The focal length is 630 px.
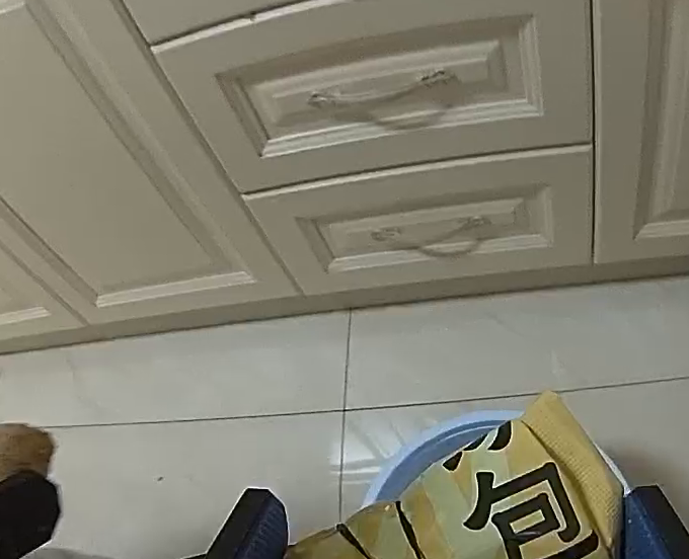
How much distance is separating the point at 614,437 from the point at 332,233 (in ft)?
1.40

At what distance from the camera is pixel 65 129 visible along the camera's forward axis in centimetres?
61.7

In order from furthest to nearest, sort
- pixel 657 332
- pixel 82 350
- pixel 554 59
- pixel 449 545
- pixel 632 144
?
pixel 82 350 → pixel 657 332 → pixel 632 144 → pixel 554 59 → pixel 449 545

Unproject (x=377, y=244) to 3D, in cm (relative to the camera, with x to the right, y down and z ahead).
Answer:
(3.9, -4.2, 75.9)

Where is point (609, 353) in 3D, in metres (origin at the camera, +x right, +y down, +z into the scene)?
(0.346, 0.095, 0.764)

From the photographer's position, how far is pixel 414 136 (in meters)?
0.60

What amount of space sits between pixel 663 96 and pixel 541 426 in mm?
533

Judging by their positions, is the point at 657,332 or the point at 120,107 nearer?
the point at 120,107

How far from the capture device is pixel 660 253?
714 millimetres

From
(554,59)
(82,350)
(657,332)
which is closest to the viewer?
(554,59)

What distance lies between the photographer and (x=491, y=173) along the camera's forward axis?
640mm

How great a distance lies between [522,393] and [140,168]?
0.54 m

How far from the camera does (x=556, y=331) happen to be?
80.4 centimetres

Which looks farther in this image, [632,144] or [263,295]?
[263,295]

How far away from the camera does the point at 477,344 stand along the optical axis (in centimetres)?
83.0

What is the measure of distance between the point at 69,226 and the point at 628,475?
76.9cm

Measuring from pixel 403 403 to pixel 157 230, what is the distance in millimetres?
391

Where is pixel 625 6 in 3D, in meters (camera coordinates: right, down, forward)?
(0.224, -0.235, 0.449)

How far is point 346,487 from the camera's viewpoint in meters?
0.77

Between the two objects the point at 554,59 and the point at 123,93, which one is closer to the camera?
the point at 554,59

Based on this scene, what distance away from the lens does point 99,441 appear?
93.8 centimetres

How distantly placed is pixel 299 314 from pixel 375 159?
36.0 centimetres

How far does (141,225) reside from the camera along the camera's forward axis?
0.75m
